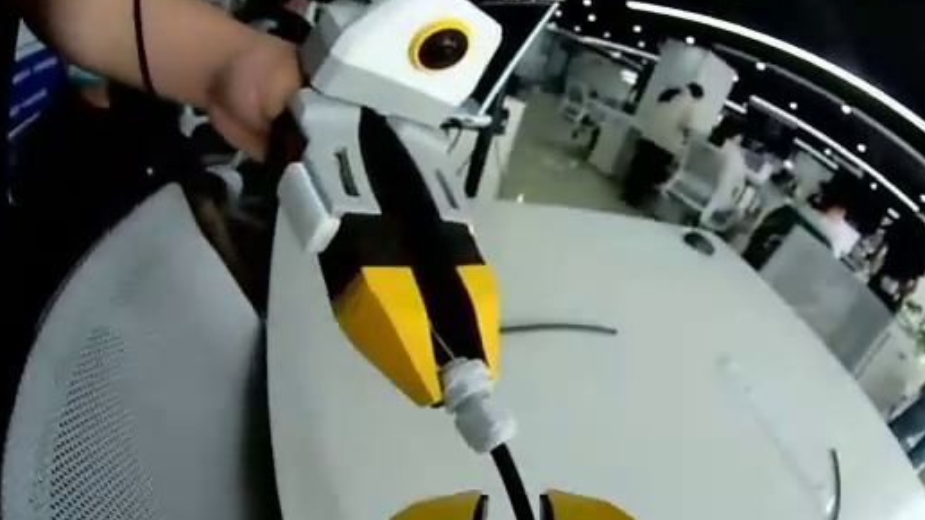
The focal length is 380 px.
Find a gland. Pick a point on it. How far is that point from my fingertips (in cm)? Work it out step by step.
Where the fingertips would meet: pixel (510, 482), depth: about 12.5 cm
Gland: pixel (472, 398), depth: about 11.6 cm
Ahead = object depth - fingertip depth = 11.6 - 12.5 = -0.9 cm
Right of the fingertips: about -1.2 cm
Down from the fingertips: about -3.4 cm
Straight-line distance = sqrt(ahead^2 + right^2 + down^2) = sqrt((-0.9)^2 + (-1.2)^2 + (-3.4)^2) = 3.7 cm
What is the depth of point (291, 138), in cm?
12.1
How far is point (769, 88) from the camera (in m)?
3.424
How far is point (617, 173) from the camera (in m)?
3.724
